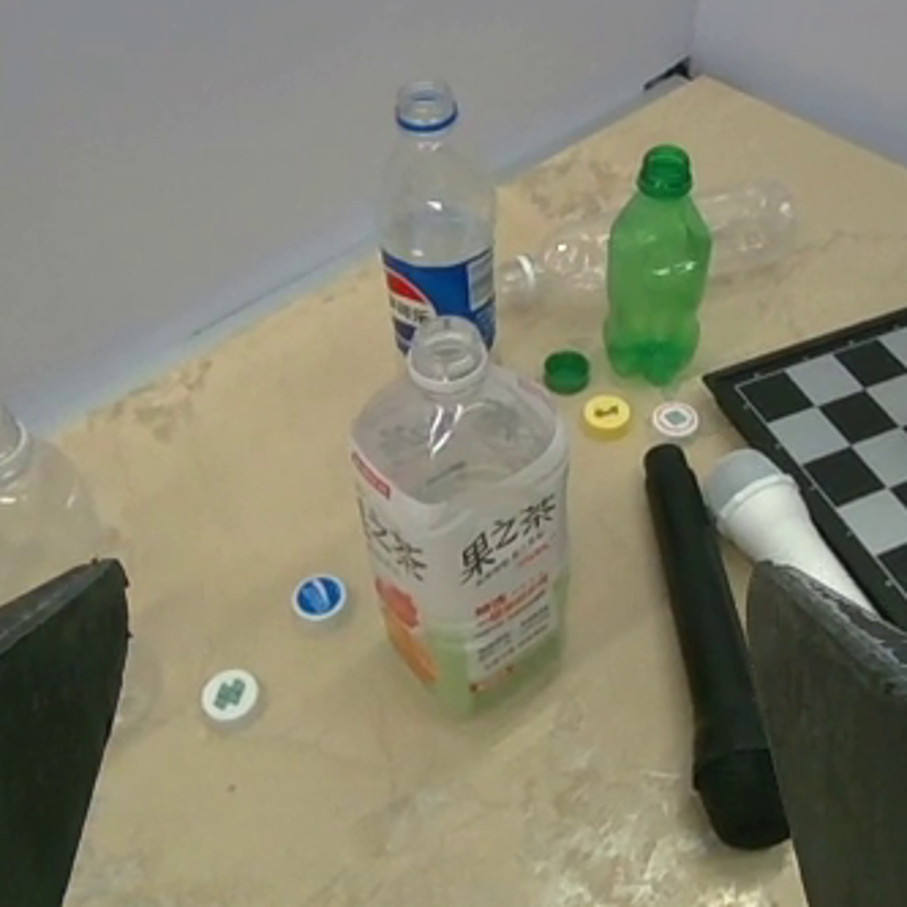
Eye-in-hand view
If the image were rotated by two quarter turns, would the black microphone sit on the right or left?

Left.

If this photo were flipped top-to-bottom, would the bottle seen at <458, 442> appear to the right or left of the black microphone?

Left.

If the photo were a map with north at the top, would the bottle seen at <458, 442> be south of the black microphone?

No.

